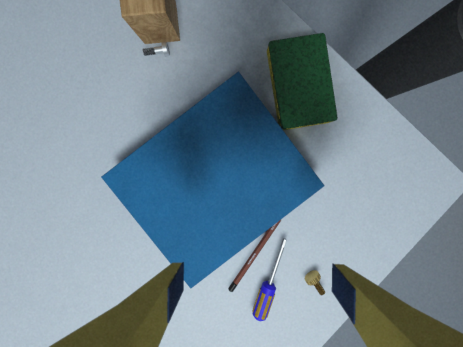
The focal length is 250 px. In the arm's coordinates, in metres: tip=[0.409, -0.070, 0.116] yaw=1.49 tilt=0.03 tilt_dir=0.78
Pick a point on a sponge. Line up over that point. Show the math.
Sponge: pixel (302, 81)
Where the gripper would land: (249, 225)
Error right in the picture: about 0.057 m
Error up in the picture: about 0.156 m
Picture right, in the arm's axes = (cos(yaw), sin(yaw)) = (cos(1.49), sin(1.49)) = (0.081, 0.997)
Picture up, in the arm's axes = (-sin(yaw), cos(yaw)) = (-0.997, 0.081)
Move = error right * picture right + error up * picture up = 0.057 * (0.081, 0.997) + 0.156 * (-0.997, 0.081) = (-0.151, 0.069) m
New position = tip + move = (0.409, -0.070) + (-0.151, 0.069) = (0.258, -0.001) m
Length of the move = sqrt((-0.151)^2 + 0.069^2) = 0.166 m
Lined up to begin with (within 0.02 m)? 0.166 >= 0.02, so no
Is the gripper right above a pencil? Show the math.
Pencil: pixel (253, 257)
Where the gripper would land: (249, 225)
Error right in the picture: about 0.006 m
Error up in the picture: about -0.050 m
Picture right, in the arm's axes = (cos(yaw), sin(yaw)) = (cos(1.49), sin(1.49)) = (0.081, 0.997)
Picture up, in the arm's axes = (-sin(yaw), cos(yaw)) = (-0.997, 0.081)
Move = error right * picture right + error up * picture up = 0.006 * (0.081, 0.997) + (-0.050) * (-0.997, 0.081) = (0.050, 0.002) m
New position = tip + move = (0.409, -0.070) + (0.050, 0.002) = (0.459, -0.068) m
Length of the move = sqrt(0.050^2 + 0.002^2) = 0.050 m
Lined up (within 0.02 m)? 0.050 >= 0.02, so no
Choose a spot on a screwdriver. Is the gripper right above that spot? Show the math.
Screwdriver: pixel (267, 291)
Where the gripper would land: (249, 225)
Error right in the picture: about 0.023 m
Error up in the picture: about -0.085 m
Picture right, in the arm's axes = (cos(yaw), sin(yaw)) = (cos(1.49), sin(1.49)) = (0.081, 0.997)
Picture up, in the arm's axes = (-sin(yaw), cos(yaw)) = (-0.997, 0.081)
Move = error right * picture right + error up * picture up = 0.023 * (0.081, 0.997) + (-0.085) * (-0.997, 0.081) = (0.087, 0.016) m
New position = tip + move = (0.409, -0.070) + (0.087, 0.016) = (0.496, -0.054) m
Length of the move = sqrt(0.087^2 + 0.016^2) = 0.088 m
Lined up (within 0.02 m)? 0.088 >= 0.02, so no
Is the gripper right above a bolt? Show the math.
Bolt: pixel (314, 280)
Where the gripper would land: (249, 225)
Error right in the picture: about 0.078 m
Error up in the picture: about -0.072 m
Picture right, in the arm's axes = (cos(yaw), sin(yaw)) = (cos(1.49), sin(1.49)) = (0.081, 0.997)
Picture up, in the arm's axes = (-sin(yaw), cos(yaw)) = (-0.997, 0.081)
Move = error right * picture right + error up * picture up = 0.078 * (0.081, 0.997) + (-0.072) * (-0.997, 0.081) = (0.078, 0.072) m
New position = tip + move = (0.409, -0.070) + (0.078, 0.072) = (0.487, 0.002) m
Length of the move = sqrt(0.078^2 + 0.072^2) = 0.106 m
Lined up (within 0.02 m)? 0.106 >= 0.02, so no
